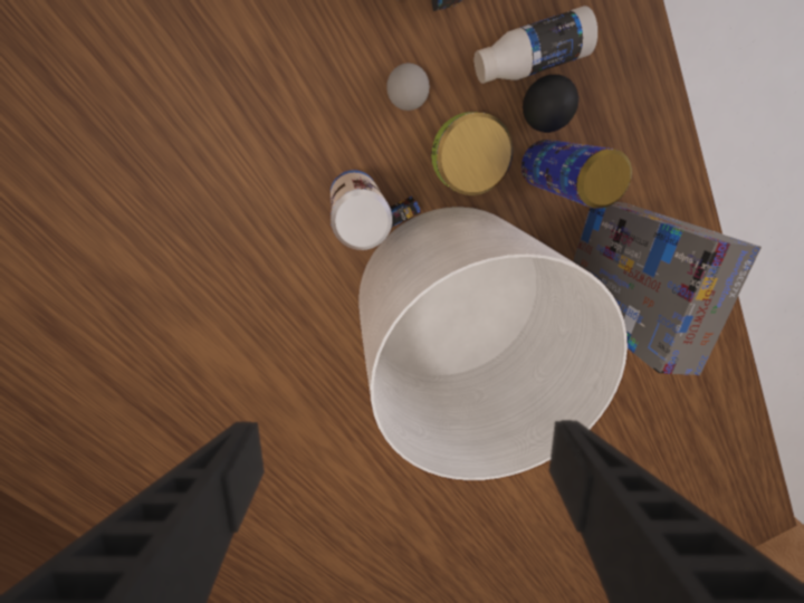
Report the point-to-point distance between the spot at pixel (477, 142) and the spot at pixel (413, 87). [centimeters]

8.7 cm

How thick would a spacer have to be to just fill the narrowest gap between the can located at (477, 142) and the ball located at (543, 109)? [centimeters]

2.3 cm

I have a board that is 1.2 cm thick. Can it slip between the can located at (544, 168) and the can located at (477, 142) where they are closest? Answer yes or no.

Yes

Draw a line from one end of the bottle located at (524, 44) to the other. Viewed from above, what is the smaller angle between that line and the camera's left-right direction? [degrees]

17 deg

